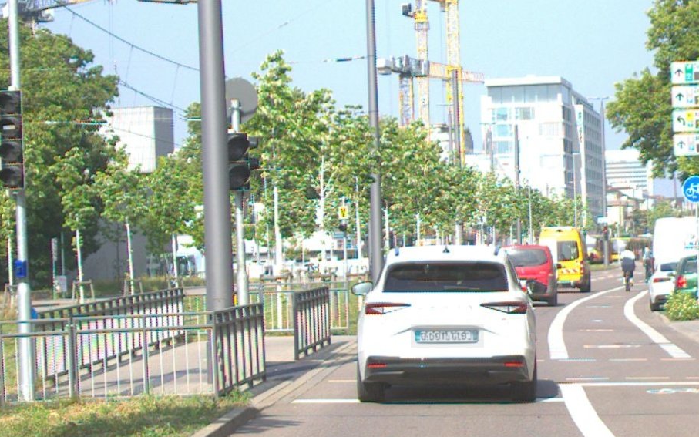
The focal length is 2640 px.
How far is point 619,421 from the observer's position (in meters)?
23.3

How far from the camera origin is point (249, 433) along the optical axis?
22.2m

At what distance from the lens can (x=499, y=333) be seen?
25637mm

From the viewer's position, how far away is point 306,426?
23157mm

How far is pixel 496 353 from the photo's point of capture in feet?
83.8

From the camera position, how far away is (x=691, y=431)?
22125 mm

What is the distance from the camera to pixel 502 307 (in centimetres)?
2562

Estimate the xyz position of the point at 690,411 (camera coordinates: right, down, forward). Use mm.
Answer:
(3188, 1796, 24585)

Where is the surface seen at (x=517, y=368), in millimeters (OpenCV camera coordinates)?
(1637, 1446, 25703)

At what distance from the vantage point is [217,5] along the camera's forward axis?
103ft

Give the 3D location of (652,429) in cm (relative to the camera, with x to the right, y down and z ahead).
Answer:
(258, 179, 2241)

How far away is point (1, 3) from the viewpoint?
59.2 feet
